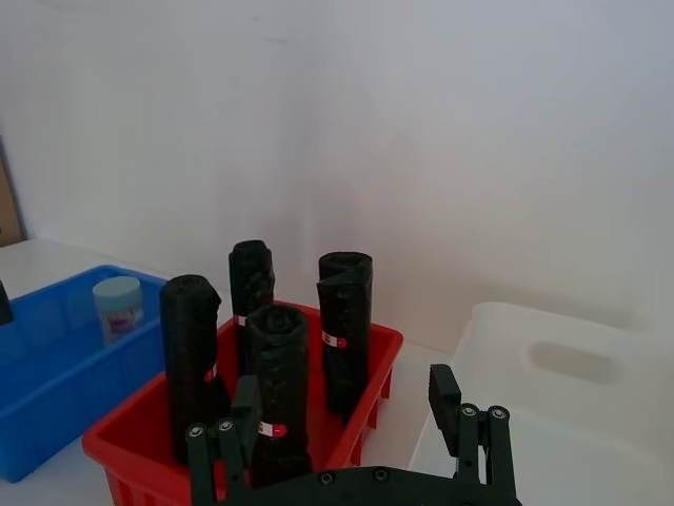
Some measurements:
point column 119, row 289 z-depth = 46 centimetres
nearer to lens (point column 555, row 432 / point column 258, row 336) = point column 258, row 336
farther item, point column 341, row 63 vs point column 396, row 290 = point column 396, row 290
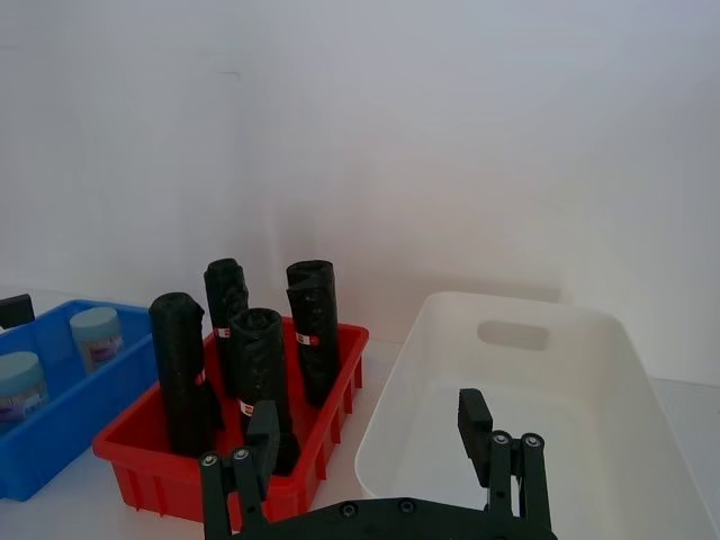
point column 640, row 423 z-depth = 34 centimetres
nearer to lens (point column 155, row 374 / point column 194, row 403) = point column 194, row 403
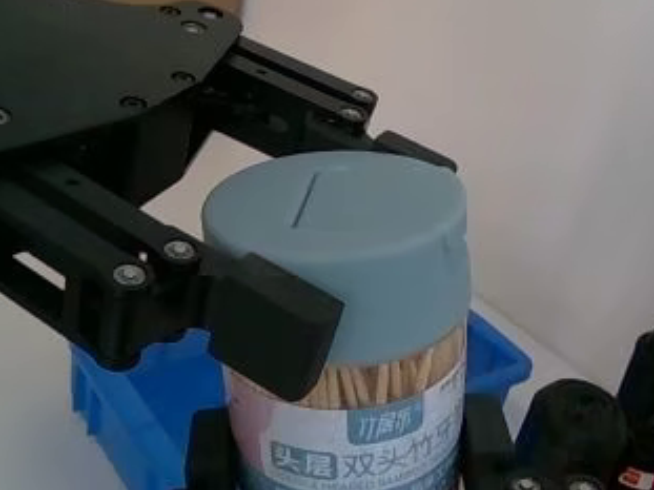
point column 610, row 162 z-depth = 58 centimetres
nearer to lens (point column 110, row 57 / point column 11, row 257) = point column 11, row 257
